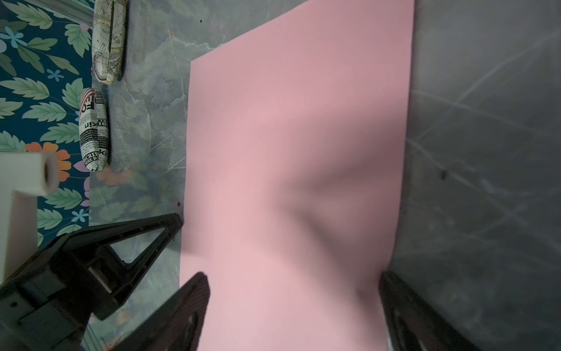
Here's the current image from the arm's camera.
Prompt: Left/right offset of the paper seen at (299, 95) with respect to the end effector (centimeters)?
Response: 0.5 centimetres right.

Prompt: Forward gap along the gripper's axis between gripper tips and the paper seen at (299, 95)?
A) 10.8 centimetres
B) 4.4 centimetres
C) 6.9 centimetres
D) 2.8 centimetres
Response: C)

